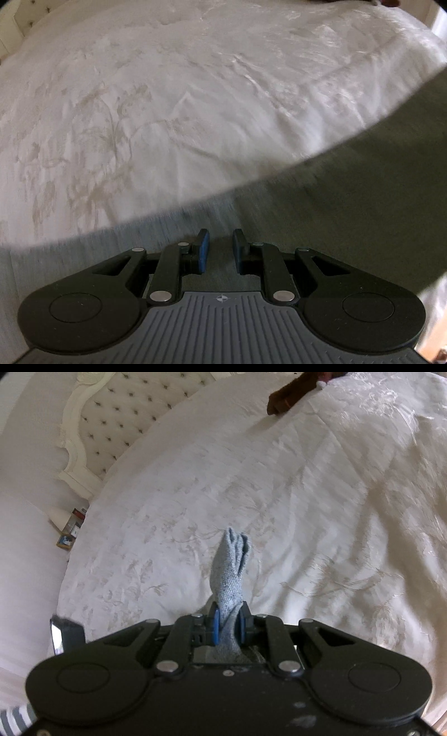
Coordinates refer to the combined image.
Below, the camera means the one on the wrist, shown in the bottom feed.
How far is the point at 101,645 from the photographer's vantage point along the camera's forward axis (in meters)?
0.061

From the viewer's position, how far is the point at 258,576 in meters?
0.300

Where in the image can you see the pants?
(230, 573)

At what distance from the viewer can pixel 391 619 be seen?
0.168 metres

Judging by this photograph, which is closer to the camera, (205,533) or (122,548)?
(205,533)

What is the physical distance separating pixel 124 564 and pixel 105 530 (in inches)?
17.54

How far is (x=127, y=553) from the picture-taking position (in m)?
0.599

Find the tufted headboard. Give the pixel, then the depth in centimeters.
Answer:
(111, 425), 126.3 centimeters

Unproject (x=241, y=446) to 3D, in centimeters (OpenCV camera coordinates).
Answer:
(3.5, -30.3, 49.6)

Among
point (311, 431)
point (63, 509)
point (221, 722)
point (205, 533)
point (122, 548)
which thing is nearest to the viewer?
point (221, 722)

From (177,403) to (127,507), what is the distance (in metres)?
1.115

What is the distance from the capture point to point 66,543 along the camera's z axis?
69.54 inches

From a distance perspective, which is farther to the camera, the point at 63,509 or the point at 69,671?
the point at 63,509

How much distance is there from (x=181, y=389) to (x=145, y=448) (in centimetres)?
62.3

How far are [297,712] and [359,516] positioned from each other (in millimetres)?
261

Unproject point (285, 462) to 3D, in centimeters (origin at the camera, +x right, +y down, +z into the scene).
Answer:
(10.8, -18.3, 35.1)

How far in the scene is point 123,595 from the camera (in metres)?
0.507

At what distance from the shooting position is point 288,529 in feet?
0.992

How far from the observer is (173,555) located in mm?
450
